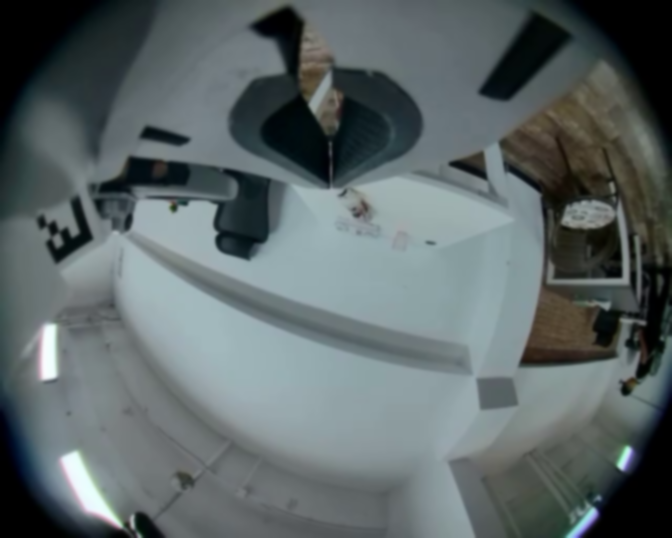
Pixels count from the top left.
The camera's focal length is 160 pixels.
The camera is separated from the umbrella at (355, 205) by 0.554 meters.
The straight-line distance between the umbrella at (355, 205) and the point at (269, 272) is 0.803 meters.
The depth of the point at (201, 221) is 1.245 meters.
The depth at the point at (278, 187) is 1.120 meters.
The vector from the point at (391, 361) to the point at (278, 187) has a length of 1.423 meters.
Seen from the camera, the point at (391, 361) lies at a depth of 0.793 meters.
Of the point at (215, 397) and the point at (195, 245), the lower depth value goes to the point at (215, 397).
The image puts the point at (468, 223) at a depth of 0.471 meters.
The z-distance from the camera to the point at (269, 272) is 1.086 meters.
